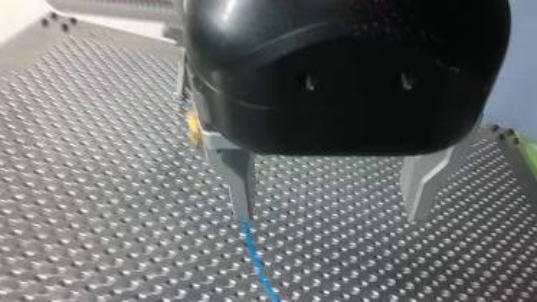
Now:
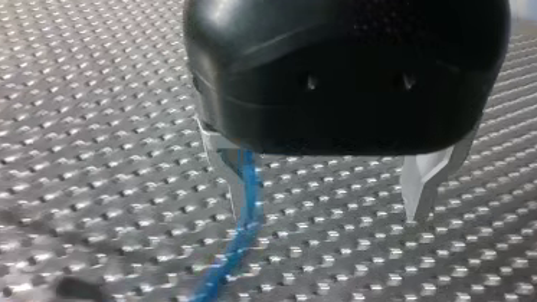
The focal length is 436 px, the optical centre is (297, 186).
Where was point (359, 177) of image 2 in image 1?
[316, 263]
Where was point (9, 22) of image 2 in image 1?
[7, 138]
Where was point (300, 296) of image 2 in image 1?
out of view
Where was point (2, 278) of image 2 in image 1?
out of view
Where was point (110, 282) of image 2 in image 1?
out of view
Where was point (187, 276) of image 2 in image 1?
out of view
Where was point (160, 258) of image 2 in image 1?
out of view
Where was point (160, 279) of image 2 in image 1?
out of view
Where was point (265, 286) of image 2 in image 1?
out of view
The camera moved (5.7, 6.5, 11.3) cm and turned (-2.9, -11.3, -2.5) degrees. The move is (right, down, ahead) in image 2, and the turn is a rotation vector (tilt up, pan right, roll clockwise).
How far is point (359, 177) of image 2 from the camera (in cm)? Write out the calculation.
Same point in image 1: (316, 263)
Lens distortion: small
Without the rotation = (316, 263) rotated by (2.9, 11.3, 2.5) degrees = (401, 245)
Shift in y = 245 - 177 = 68 px
Pixels from centre = 245 - 186 = 59 px
Depth = (focal length * move down - pixels from centre * move ahead) / shift = (436 * 6.5 - 59 * 11.3) / 68 = (2834 - 666.7) / 68 = 2167.3 / 68 = 31.9 cm
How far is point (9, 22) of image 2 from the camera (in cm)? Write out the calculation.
Same point in image 1: (7, 138)
Lens distortion: small
Without the rotation = (7, 138) rotated by (2.9, 11.3, 2.5) degrees = (119, 112)
Shift in x = 119 - 9 = 110 px
Pixels from centre = 119 - 297 = -178 px
Depth = (focal length * move right - pixels from centre * move ahead) / shift = (436 * 5.7 - (-178) * 11.3) / 110 = (2485.2 - (-2011.4)) / 110 = 4496.6 / 110 = 40.9 cm
